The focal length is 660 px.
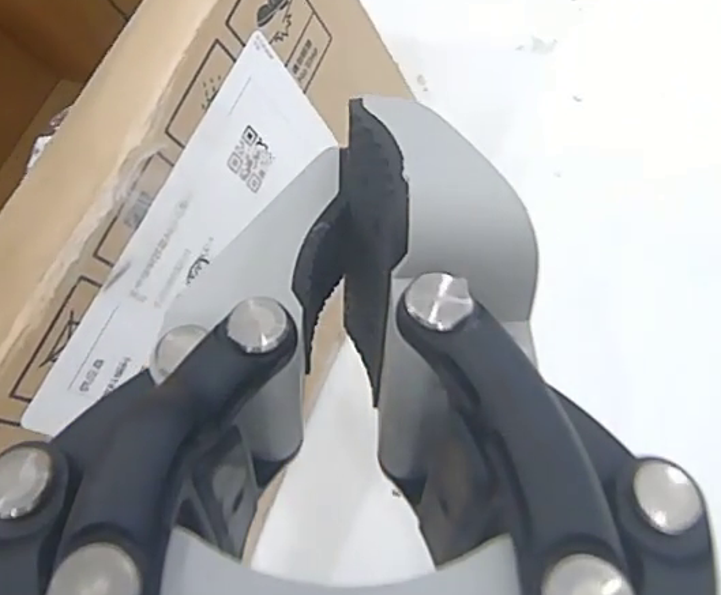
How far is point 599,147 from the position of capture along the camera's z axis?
0.942 ft

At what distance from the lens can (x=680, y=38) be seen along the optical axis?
28.7 centimetres

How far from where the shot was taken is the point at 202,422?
0.080m

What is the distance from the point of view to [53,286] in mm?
164

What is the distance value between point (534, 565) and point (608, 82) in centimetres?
27.9

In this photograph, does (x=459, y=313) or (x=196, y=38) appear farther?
(x=196, y=38)

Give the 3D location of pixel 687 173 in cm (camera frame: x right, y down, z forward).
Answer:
(13.4, -4.9, 26.8)

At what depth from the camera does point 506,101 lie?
313mm

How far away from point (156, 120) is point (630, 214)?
0.197 m

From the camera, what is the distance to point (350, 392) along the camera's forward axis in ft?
0.975

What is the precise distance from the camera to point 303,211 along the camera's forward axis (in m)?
0.108

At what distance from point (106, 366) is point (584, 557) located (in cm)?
15.2

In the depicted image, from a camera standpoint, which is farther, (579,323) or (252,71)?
(579,323)

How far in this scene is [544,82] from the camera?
0.308 metres

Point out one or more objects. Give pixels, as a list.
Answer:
- white label [194,252]

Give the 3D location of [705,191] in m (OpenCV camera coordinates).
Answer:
(0.139, -0.041, 0.264)

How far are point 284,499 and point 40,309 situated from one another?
0.160 metres
